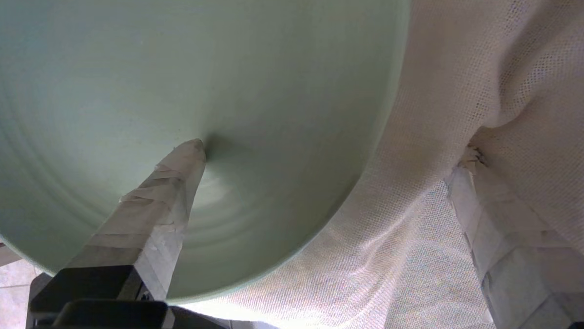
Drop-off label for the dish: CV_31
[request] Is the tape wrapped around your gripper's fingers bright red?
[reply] No, it's a pale, whitish colour.
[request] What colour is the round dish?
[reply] Pale green.
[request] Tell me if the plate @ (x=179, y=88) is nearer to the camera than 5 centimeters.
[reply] No.
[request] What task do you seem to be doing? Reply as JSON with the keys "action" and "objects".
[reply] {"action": "handling a dish and a cloth, perhaps wiping the dish", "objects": ["round dish", "cloth"]}
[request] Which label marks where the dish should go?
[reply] CV_31
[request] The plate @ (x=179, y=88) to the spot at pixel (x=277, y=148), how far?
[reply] 4.6 centimeters.
